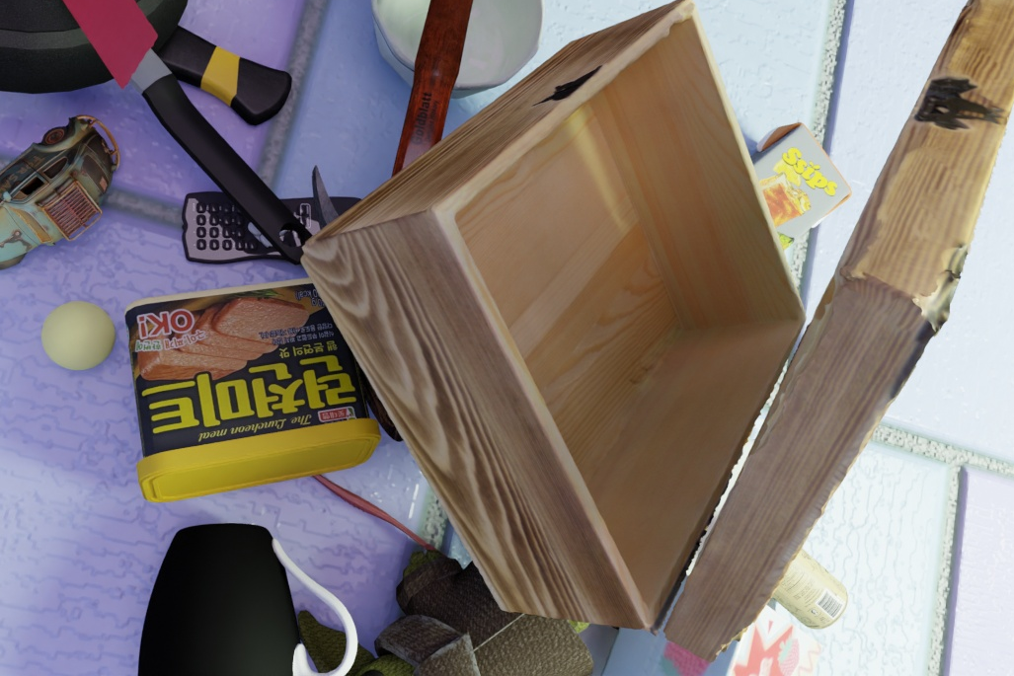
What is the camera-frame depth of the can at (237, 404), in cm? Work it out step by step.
Edge pixels: (136, 468), (379, 426)
Physical size parallel to the image plane ≈ 14.2 cm
Apparent size = √((379 − 136)² + (468 − 426)²) = 247 px
Focal length ≈ 910 px
Depth = focal length × physical size ÷ apparent size = 910 × 14.2 ÷ 247 = 52.3 cm
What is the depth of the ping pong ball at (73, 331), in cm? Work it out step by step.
Edge pixels: (40, 335), (115, 335)
Physical size parallel to the image plane ≈ 4.3 cm
Apparent size = 115 − 40 = 75 px
Depth = focal length × physical size ÷ apparent size = 910 × 4.3 ÷ 75 = 52.2 cm
